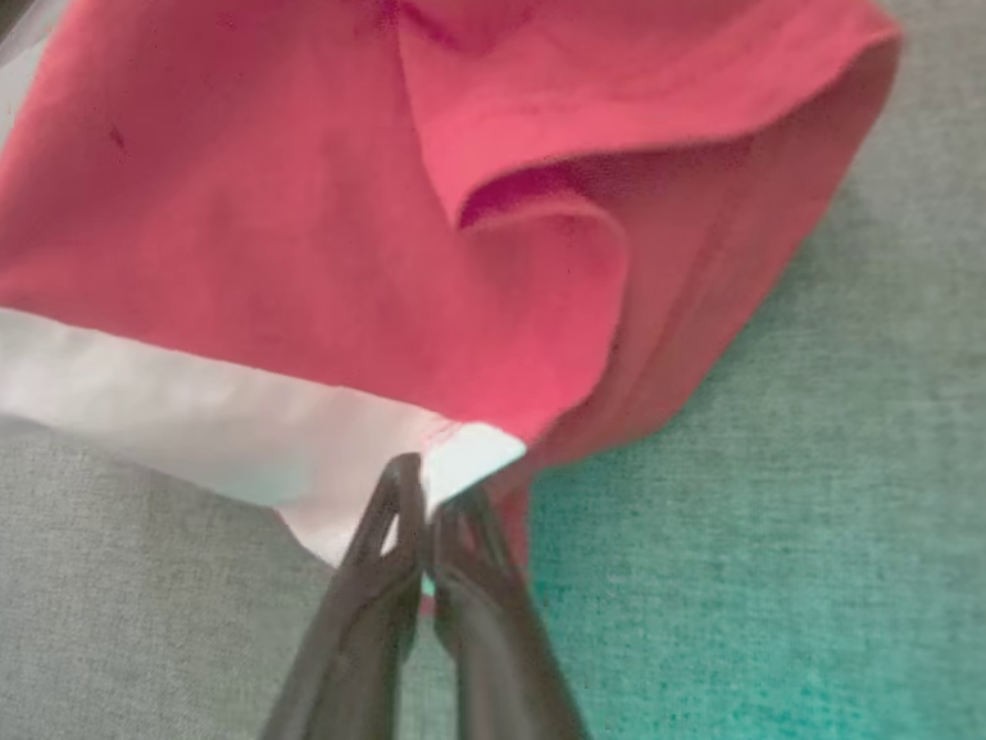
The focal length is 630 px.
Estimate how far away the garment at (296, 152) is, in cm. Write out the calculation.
Real size ~ 12.1 cm
Endpoints: (38, 63), (751, 310)
Size in the image = sqrt((751 - 38)**2 + (310 - 63)**2) = 755 px
Distance = focal length * real size / size in the image = 630 * 12.1 / 755 = 10.1 cm
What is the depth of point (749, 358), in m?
0.11
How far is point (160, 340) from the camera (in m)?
0.11
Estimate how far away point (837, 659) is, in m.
0.09
